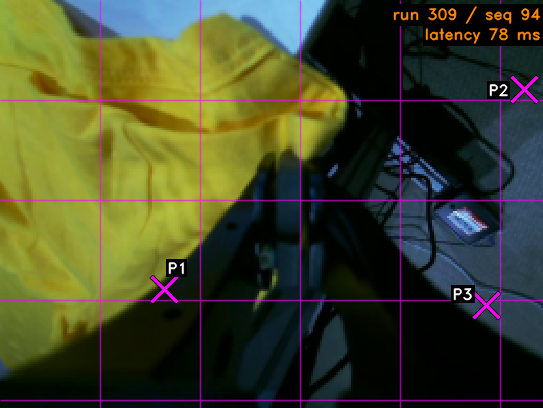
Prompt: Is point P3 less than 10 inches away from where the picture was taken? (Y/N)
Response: N

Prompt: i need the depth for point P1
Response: roughly 2.6 inches

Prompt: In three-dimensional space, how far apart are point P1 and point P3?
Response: roughly 36.2 inches

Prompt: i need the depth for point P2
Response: roughly 20.3 inches

